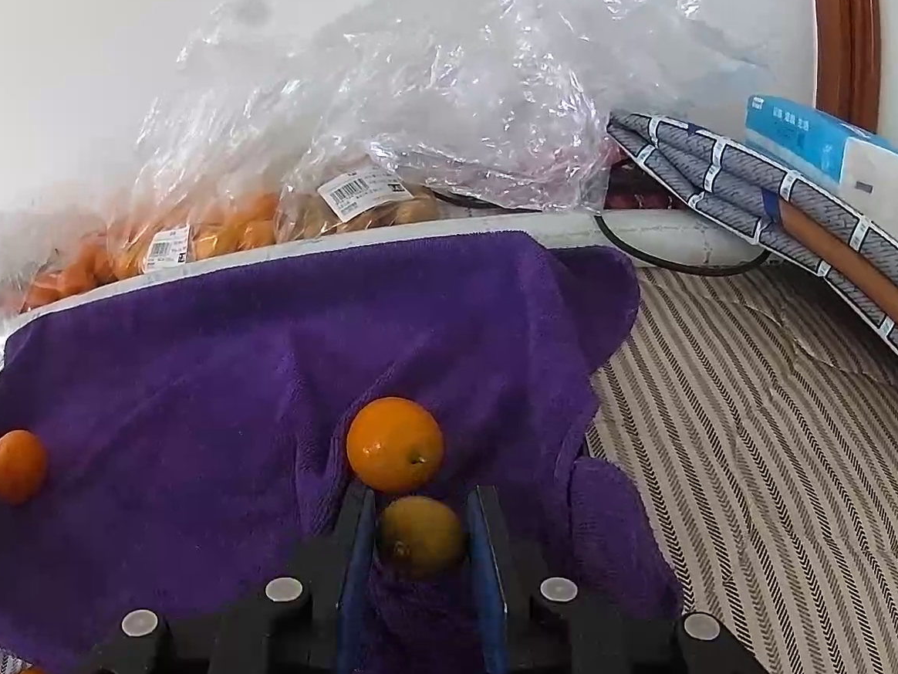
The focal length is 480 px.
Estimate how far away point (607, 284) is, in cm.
20.1
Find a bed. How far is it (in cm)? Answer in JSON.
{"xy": [798, 510], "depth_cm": 12.5}
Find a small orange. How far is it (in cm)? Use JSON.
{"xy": [16, 465], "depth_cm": 17.0}
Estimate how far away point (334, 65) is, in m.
0.290
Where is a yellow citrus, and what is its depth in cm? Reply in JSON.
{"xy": [421, 537], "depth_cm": 10.5}
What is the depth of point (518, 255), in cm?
20.5
